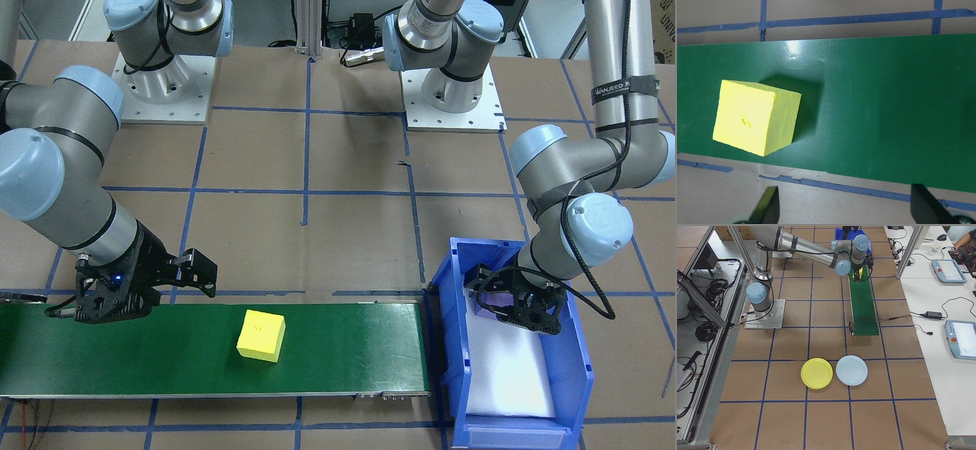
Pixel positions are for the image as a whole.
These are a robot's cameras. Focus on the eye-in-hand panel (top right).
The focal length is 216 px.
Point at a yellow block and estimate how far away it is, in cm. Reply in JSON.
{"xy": [754, 117], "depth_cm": 19.2}
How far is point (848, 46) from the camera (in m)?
0.23
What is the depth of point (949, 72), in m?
0.21
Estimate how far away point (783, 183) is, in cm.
34.9
